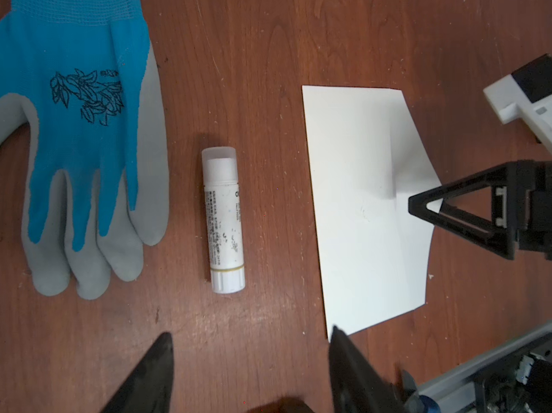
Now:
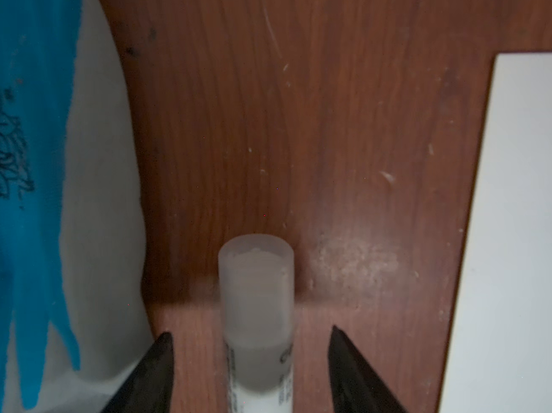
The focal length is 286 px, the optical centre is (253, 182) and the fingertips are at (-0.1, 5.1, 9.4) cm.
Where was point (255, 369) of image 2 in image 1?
[223, 200]
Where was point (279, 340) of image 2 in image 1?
[233, 187]
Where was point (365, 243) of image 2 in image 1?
[261, 155]
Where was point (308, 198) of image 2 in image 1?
[236, 135]
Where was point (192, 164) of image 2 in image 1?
[183, 117]
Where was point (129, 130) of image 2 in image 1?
[159, 96]
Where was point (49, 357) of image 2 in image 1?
[118, 202]
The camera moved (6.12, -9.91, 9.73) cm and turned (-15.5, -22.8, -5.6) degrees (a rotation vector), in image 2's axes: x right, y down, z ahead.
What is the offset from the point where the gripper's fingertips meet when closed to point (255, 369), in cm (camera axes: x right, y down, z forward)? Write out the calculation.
Same point in image 1: (223, 200)
Lens distortion: small
Without the rotation = (223, 200) rotated by (15.5, 22.8, 5.6) degrees = (343, 123)
Parallax in y = 123 - 369 = -246 px
Pixels from centre = 123 - 182 = -59 px
Depth = (focal length * move down - pixels from centre * move ahead) / parallax = (286 * (-9.91) - (-59) * 9.73) / (-246) = (-2834.26 - (-574.07)) / (-246) = -2260.19 / (-246) = 9.2 cm
Right of the camera ~ 0.1 cm
Down from the camera ~ 5.6 cm
From the fingertips = (right, down, depth) - fingertips = (0.1, 5.6, 9.2) - (-0.1, 5.1, 9.4) = (0.2, 0.5, -0.2) cm
Between the fingers? yes
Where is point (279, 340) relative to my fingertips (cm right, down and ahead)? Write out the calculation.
Same point in image 1: (233, 187)
Lens distortion: small
Without the rotation = (233, 187) rotated by (15.5, 22.8, 5.6) degrees = (356, 109)
Parallax in y = 109 - 340 = -231 px
Pixels from centre = 109 - 182 = -73 px
Depth = (focal length * move down - pixels from centre * move ahead) / parallax = (286 * (-9.91) - (-73) * 9.73) / (-231) = (-2834.26 - (-710.29)) / (-231) = -2123.97 / (-231) = 9.2 cm
Right of the camera ~ 0.8 cm
Down from the camera ~ 4.7 cm
From the fingertips = (right, down, depth) - fingertips = (0.8, 4.7, 9.2) - (-0.1, 5.1, 9.4) = (0.9, -0.4, -0.2) cm
Between the fingers? yes
